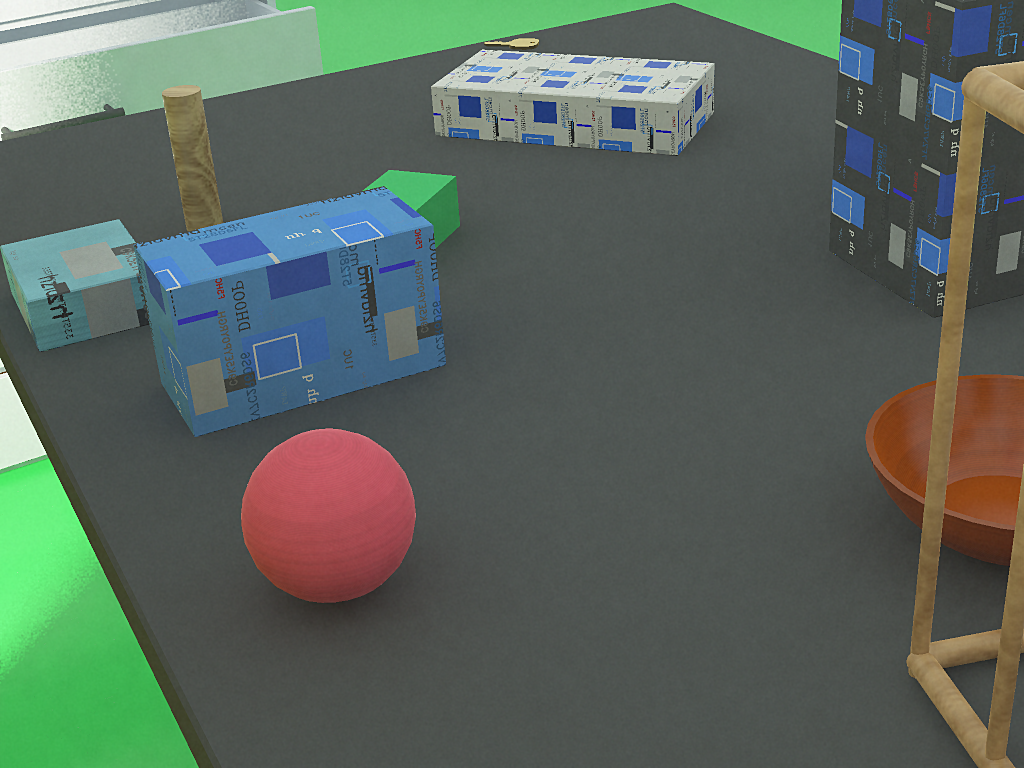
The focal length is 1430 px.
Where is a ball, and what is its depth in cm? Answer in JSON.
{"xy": [328, 515], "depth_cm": 52.0}
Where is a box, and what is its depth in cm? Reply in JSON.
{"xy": [76, 284], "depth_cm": 76.5}
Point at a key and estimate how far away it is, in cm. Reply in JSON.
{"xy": [517, 44], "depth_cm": 121.3}
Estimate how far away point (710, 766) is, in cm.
47.1
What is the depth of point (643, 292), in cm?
78.5
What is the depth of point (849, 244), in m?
0.795
